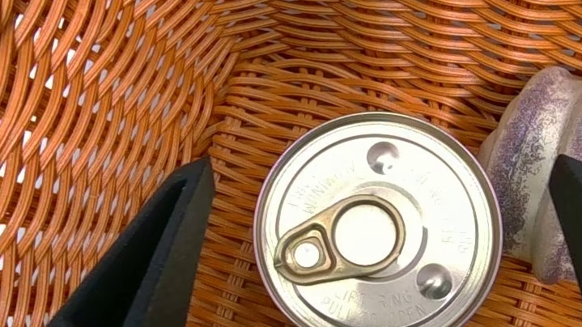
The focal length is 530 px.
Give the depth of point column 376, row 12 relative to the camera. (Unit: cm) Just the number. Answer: 17.2
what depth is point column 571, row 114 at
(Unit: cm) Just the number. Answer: 14.1
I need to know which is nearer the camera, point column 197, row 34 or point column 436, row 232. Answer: point column 436, row 232
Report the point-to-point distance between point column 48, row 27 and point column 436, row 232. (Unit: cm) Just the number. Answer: 11.4
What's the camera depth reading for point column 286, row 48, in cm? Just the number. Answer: 19.9
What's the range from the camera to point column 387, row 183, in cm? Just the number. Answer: 14.7
